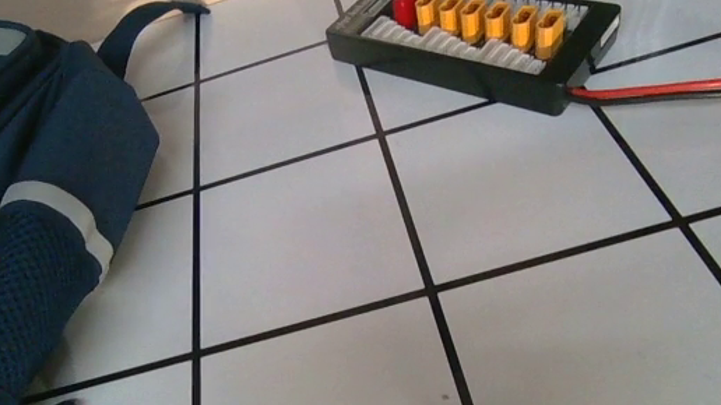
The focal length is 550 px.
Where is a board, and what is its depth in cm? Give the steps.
Pixel: (477, 37)
Opposite edges: (336, 21), (595, 61)
Size in pixels = √((595 - 336)² + (61 - 21)²) = 262 px
Actual size ≈ 14.5 cm
Distance from the camera = focal length × actual size / size in pixels = 550 × 14.5 / 262 = 30.4 cm
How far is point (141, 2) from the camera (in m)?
0.397
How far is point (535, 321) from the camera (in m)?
0.203
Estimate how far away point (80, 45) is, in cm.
29.2
